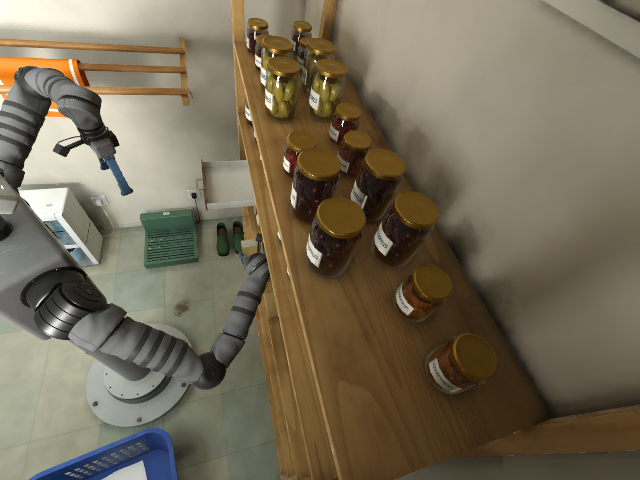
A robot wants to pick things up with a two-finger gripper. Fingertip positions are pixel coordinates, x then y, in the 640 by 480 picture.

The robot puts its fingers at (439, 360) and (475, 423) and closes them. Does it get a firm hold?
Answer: No

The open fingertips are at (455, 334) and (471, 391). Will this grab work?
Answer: Yes

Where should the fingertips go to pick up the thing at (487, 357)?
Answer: [[446, 334], [482, 390]]

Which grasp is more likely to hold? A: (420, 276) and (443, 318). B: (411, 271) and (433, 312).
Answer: B

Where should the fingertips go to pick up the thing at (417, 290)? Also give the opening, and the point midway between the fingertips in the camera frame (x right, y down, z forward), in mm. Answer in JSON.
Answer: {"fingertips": [[405, 272], [445, 308]], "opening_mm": 88, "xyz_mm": [184, 88, 540]}

